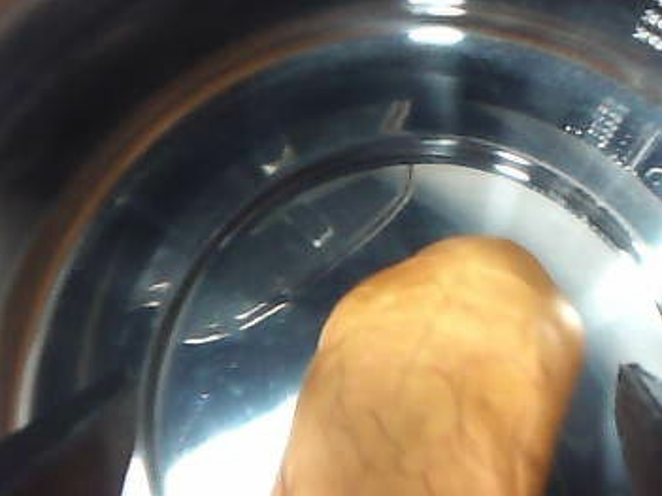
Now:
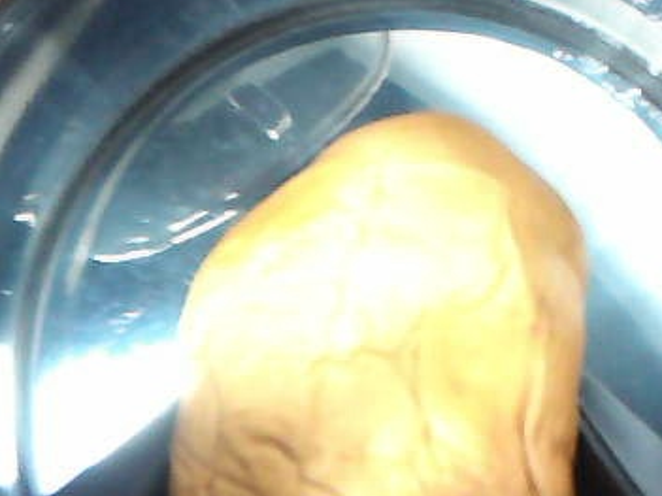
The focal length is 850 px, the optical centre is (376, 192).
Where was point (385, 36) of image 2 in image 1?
[410, 168]
